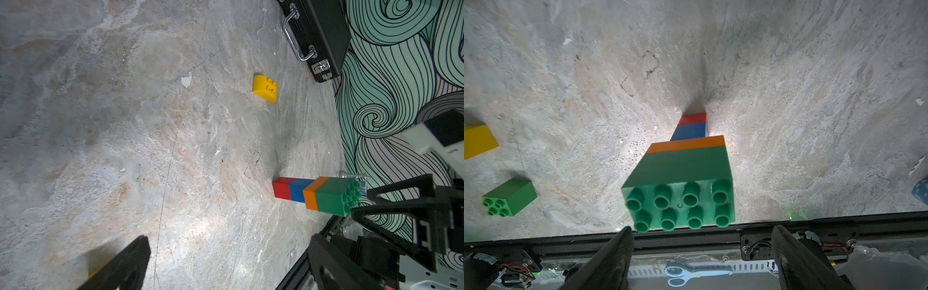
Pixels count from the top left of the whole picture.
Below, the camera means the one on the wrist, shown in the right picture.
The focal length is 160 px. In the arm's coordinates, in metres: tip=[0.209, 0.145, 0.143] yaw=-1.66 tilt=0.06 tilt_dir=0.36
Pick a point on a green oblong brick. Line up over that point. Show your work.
Green oblong brick: pixel (684, 175)
Spot straight below the gripper: (703, 139)
Offset right in the image: about -0.011 m
Offset up in the image: about 0.031 m, after correcting for the viewing angle (in raw pixels, the point is below the landing spot)
Image right, in the arm's axes = (cos(yaw), sin(yaw)) = (cos(-1.66), sin(-1.66)) = (-0.089, -0.996)
Image up, in the arm's axes = (-sin(yaw), cos(yaw)) = (0.996, -0.089)
Move = offset right * image right + offset up * image up = -0.011 * (-0.089, -0.996) + 0.031 * (0.996, -0.089) = (0.032, 0.008) m
Goal = tip + move = (0.209, 0.145) + (0.032, 0.008) = (0.241, 0.153) m
Distance to move = sqrt(0.032^2 + 0.008^2) = 0.033 m
Lined up already (within 0.02 m)? 0.033 >= 0.02, so no
